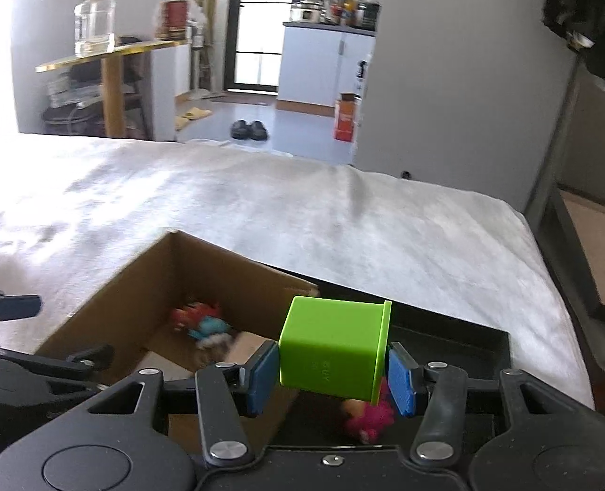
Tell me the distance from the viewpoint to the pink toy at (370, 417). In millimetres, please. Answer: 250 mm
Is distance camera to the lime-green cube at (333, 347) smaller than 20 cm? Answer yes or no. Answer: yes
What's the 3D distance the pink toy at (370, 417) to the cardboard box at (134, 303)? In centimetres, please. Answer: 22.3 cm
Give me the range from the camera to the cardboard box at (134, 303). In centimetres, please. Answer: 28.5 cm
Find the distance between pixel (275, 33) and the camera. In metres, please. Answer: 2.819 m
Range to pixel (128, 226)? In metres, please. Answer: 0.497 m
